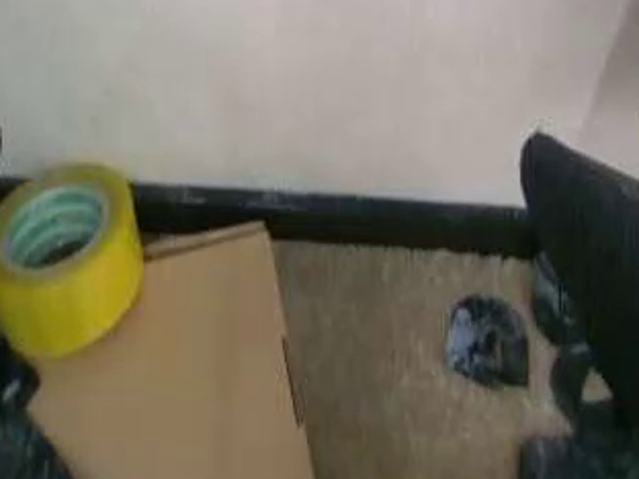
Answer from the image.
[request] Depth of the surface at (76, 398) from the viewer? A rough figure will do.
[reply] Roughly 0.46 meters.
[request] distance from camera to the surface at (306, 314)? A rough figure will do.
[reply] Roughly 0.55 meters.
[request] Camera-to-surface at (140, 93) range? A rough figure will do.
[reply] Roughly 0.45 meters.
[request] What's the range from the camera to the surface at (470, 424)? A rough figure will do.
[reply] Roughly 0.53 meters.
[request] How far into the scene is the surface at (187, 13), counting from the camera? A rough figure will do.
[reply] Roughly 0.39 meters.
